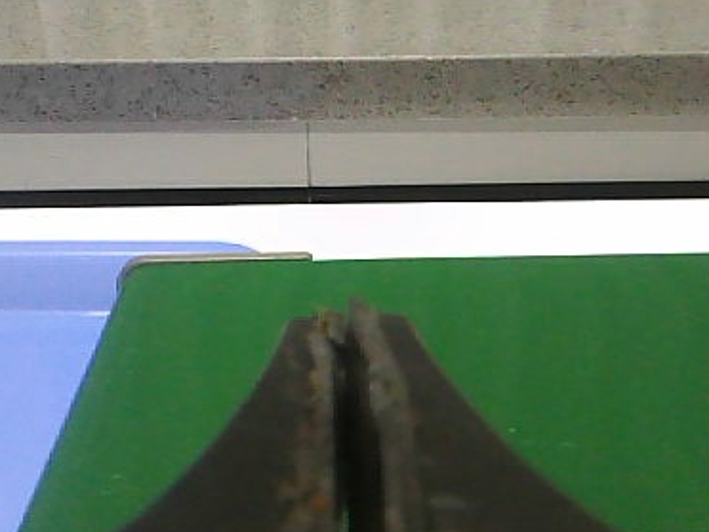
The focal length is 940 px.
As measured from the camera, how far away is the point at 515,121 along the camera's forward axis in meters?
0.540

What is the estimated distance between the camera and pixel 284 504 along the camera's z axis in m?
0.072

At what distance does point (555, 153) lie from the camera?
55.4cm

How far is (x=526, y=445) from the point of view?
0.946 ft

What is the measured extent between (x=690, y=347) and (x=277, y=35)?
0.322 m

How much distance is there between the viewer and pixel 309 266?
374mm

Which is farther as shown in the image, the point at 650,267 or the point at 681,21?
the point at 681,21

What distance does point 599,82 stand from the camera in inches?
20.67

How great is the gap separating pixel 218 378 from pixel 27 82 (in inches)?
11.23

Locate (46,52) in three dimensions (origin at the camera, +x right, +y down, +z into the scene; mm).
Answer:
(-177, -122, 530)

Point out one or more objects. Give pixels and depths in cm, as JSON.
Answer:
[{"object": "green belt", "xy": [587, 376], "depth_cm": 31.5}]

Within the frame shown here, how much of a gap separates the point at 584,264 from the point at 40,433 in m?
0.227

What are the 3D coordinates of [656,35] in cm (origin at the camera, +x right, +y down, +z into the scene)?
(17.7, -13.5, 54.4)

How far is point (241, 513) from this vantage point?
7.1 cm

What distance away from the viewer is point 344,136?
545 millimetres

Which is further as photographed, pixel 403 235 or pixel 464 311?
pixel 403 235

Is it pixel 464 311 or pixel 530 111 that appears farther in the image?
pixel 530 111

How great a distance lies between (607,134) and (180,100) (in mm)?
248
